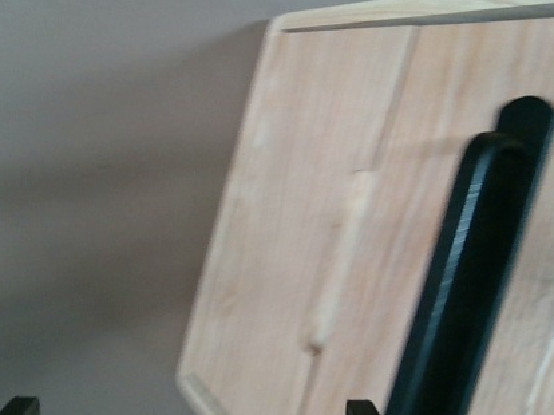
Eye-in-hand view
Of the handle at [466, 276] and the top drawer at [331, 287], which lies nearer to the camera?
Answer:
handle
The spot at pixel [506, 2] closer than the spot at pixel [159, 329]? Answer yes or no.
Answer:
yes
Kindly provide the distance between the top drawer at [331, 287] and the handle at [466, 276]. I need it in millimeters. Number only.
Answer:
159
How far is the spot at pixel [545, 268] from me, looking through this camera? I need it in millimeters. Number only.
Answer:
228
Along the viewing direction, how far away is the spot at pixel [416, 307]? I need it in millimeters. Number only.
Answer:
184
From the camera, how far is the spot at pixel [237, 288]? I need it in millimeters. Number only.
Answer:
421
